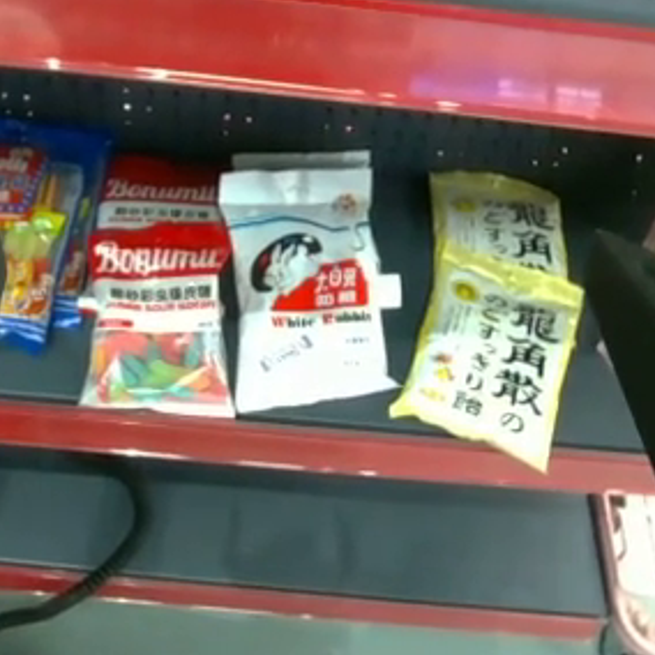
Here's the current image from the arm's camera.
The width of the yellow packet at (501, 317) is 0.124 metres.
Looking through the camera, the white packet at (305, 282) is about 0.660 metres away.
